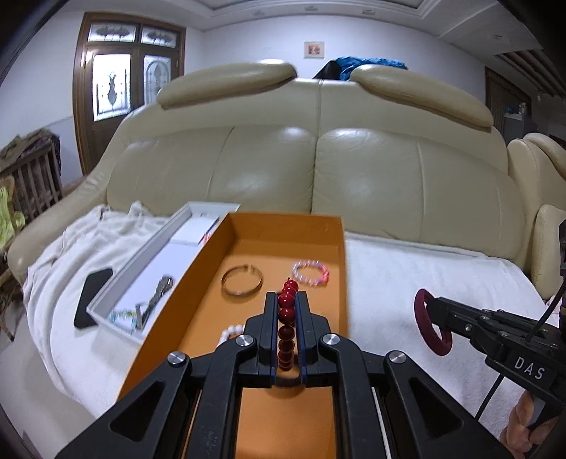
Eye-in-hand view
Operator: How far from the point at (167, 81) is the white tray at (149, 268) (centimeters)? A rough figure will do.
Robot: Approximately 391cm
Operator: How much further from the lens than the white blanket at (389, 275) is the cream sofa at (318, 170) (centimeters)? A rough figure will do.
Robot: Approximately 16cm
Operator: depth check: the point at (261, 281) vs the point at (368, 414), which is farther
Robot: The point at (261, 281)
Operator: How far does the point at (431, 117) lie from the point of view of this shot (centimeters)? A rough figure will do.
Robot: Approximately 45cm
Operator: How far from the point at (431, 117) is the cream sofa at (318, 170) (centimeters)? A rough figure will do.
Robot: Approximately 41cm
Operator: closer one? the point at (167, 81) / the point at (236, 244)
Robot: The point at (236, 244)
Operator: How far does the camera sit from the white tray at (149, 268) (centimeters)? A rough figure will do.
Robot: Approximately 34cm
